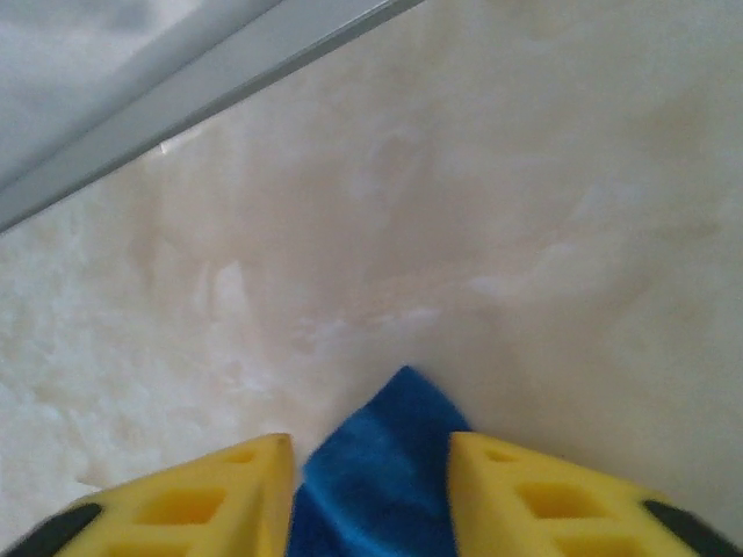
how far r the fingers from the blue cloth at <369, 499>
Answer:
Roughly 0.012 m.
